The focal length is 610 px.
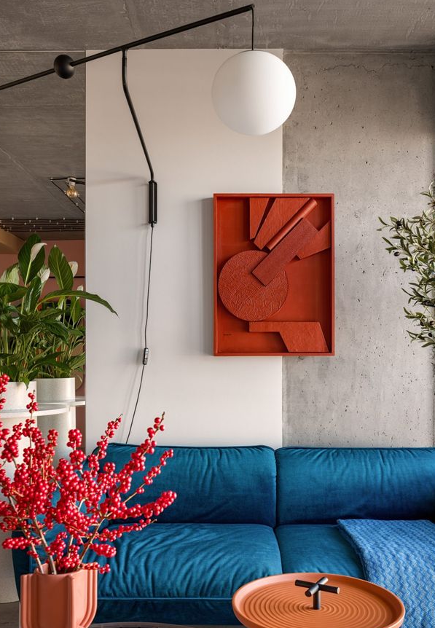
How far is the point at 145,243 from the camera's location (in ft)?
10.5

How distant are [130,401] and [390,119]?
6.59 ft

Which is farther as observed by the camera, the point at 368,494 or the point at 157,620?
the point at 368,494

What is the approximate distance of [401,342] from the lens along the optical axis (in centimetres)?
316

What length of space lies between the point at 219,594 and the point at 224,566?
0.10m

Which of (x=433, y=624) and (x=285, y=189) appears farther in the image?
(x=285, y=189)

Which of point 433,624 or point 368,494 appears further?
point 368,494

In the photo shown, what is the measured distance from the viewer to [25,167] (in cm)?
554

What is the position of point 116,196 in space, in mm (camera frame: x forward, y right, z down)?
(3233, -523, -612)

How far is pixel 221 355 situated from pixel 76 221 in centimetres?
522

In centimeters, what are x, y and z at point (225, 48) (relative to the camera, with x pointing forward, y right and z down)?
(324, 4, -138)

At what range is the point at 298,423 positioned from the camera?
124 inches

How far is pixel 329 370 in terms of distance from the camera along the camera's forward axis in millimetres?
3166

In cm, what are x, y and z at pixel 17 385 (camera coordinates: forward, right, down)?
(290, -94, 34)

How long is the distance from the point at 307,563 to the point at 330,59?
252 centimetres

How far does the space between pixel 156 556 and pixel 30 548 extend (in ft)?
4.25

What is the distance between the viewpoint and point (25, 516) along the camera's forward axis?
1070 mm

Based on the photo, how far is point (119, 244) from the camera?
10.6 feet

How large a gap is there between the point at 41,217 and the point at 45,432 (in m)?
4.04

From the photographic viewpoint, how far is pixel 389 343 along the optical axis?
3166 mm

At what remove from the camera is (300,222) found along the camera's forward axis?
10.3 feet
